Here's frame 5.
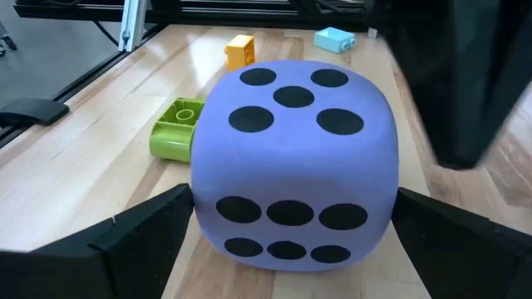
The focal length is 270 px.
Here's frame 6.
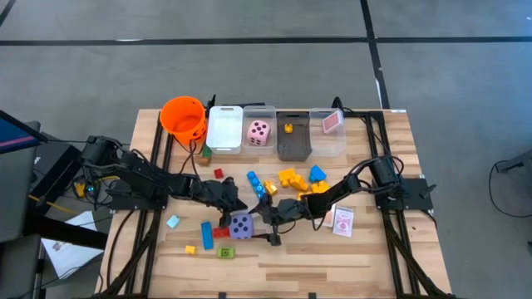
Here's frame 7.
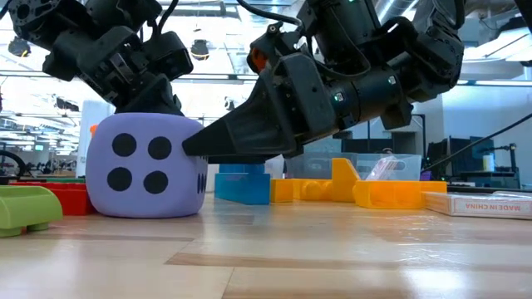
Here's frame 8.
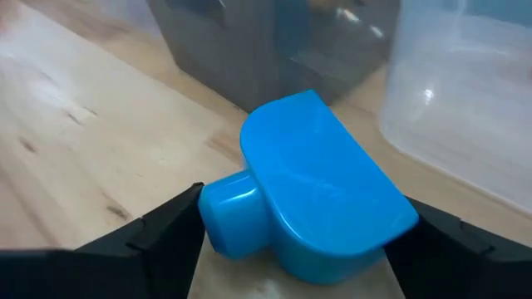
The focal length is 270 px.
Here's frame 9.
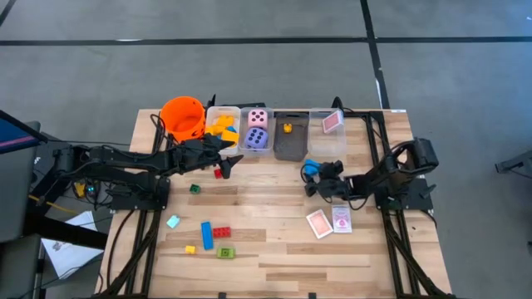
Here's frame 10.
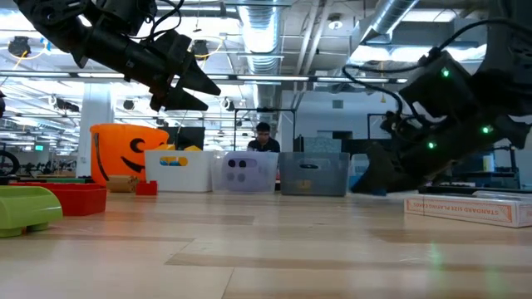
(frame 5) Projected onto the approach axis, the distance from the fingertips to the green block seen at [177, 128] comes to 9 cm.
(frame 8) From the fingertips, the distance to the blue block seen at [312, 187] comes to 3 cm.
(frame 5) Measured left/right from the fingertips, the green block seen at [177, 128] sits 7 cm to the left.
